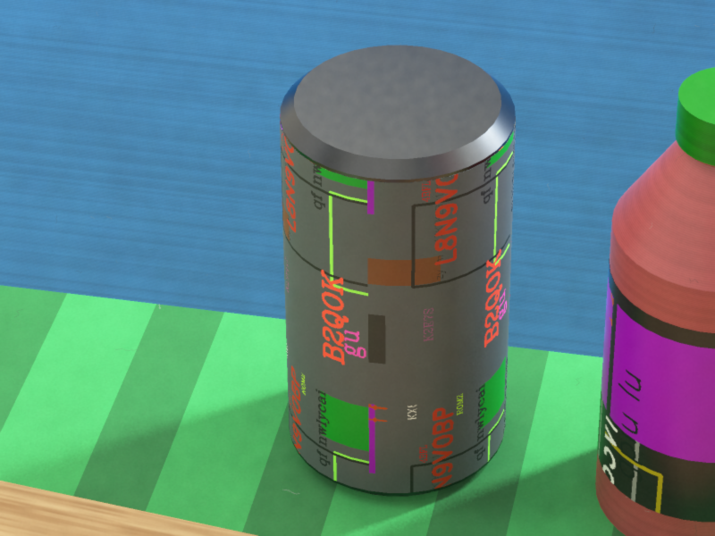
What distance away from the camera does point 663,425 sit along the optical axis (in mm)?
734

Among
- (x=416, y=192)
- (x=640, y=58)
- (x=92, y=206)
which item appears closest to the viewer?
(x=416, y=192)

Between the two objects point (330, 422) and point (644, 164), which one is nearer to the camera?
point (330, 422)

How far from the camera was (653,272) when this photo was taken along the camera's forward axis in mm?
708

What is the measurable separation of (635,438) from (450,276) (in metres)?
0.07

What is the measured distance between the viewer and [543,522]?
0.77m

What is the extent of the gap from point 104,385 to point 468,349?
0.13 meters

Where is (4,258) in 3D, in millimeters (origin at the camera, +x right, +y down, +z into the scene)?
(-162, -4, 1200)

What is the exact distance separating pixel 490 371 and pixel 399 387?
0.03 metres

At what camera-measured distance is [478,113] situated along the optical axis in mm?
727

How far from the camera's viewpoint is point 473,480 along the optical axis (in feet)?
2.59

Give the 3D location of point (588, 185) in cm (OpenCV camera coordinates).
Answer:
(9.8, -3.5, 111.1)

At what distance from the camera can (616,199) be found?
111.2cm

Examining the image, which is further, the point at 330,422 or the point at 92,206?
the point at 92,206

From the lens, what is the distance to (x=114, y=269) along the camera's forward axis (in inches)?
46.88

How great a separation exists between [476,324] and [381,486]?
61mm

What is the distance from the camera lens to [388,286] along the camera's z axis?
2.395 feet
